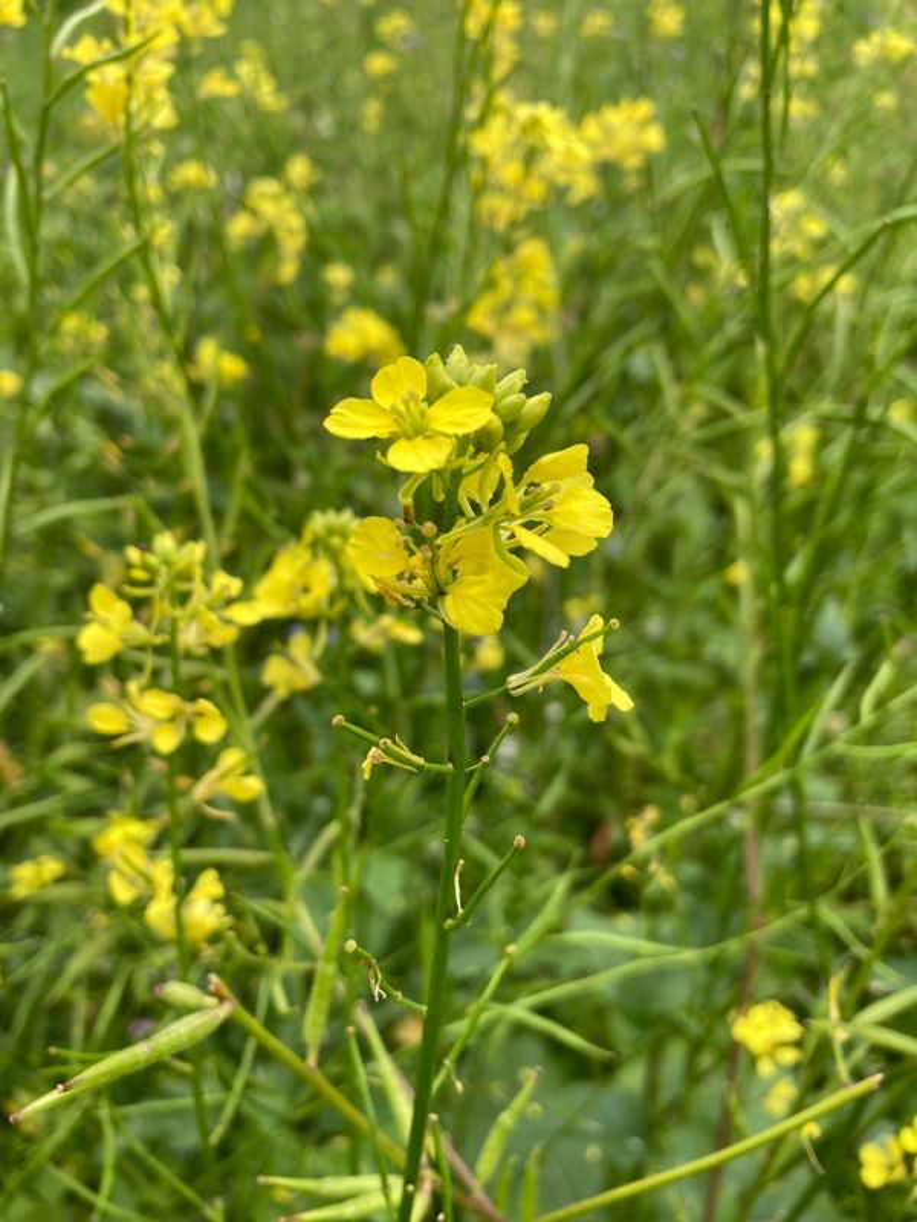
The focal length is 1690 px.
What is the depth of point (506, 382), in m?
0.19
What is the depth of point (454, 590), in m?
0.19
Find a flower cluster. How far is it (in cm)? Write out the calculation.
Pixel: (480, 506)
Edge pixels: (395, 362), (596, 720)
Size in the image = √((596 - 395)² + (720 - 362)²) = 411 px
Actual size ≈ 4.7 cm
Distance = focal length · actual size / size in the image = 1690 · 4.7 / 411 = 19.3 cm
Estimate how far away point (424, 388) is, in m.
0.20
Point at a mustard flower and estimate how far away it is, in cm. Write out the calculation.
Pixel: (411, 417)
Edge pixels: (329, 414), (491, 419)
Size in the image = √((491 - 329)² + (419 - 414)²) = 162 px
Actual size ≈ 1.8 cm
Distance = focal length · actual size / size in the image = 1690 · 1.8 / 162 = 18.8 cm
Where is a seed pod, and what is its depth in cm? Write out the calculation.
Pixel: (133, 1059)
Edge pixels: (9, 1118), (231, 1008)
Size in the image = √((231 - 9)² + (1118 - 1008)²) = 248 px
Actual size ≈ 3.0 cm
Distance = focal length · actual size / size in the image = 1690 · 3.0 / 248 = 20.4 cm
